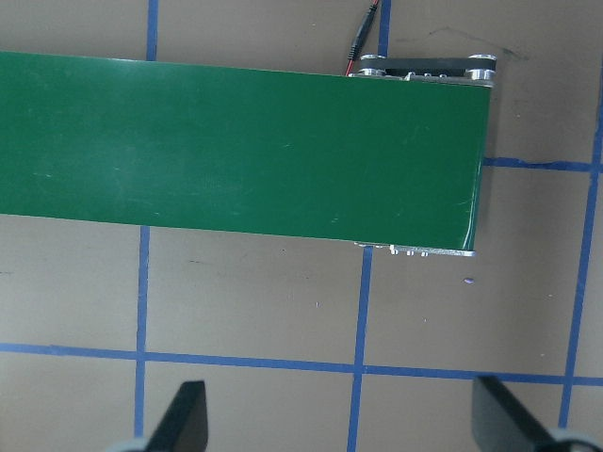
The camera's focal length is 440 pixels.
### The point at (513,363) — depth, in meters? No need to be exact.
Looks like 0.49 m.

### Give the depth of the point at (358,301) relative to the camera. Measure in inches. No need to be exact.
It's roughly 19 in from the lens.

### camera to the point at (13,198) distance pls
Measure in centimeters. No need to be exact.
It's about 40 cm away.

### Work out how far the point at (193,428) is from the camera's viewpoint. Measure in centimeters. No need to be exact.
Depth: 13 cm.

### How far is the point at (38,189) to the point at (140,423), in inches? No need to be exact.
~11 in

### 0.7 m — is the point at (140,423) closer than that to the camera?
Yes.

